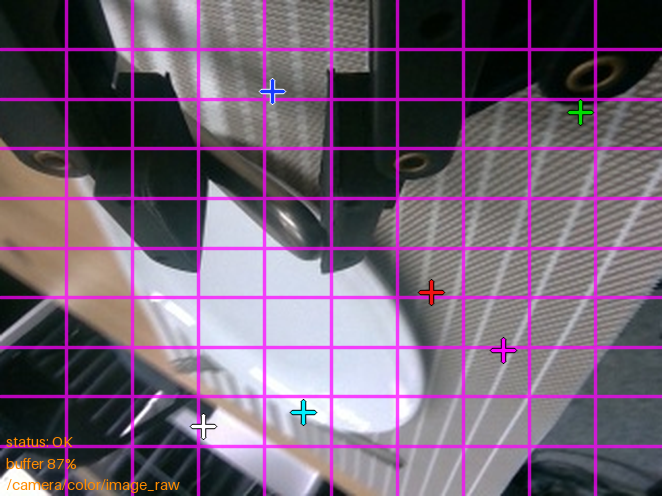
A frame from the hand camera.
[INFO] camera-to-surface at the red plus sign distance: 18.4cm.
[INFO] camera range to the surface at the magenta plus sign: 18.4cm.
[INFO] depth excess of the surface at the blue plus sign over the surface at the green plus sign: 4.6cm.
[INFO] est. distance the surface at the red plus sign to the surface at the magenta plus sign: 3.7cm.
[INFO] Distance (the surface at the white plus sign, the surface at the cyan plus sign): 173.8cm.
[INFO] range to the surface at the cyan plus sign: 29.0cm.
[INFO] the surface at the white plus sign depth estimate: 182.4cm.
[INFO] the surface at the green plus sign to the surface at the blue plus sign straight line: 9.7cm.
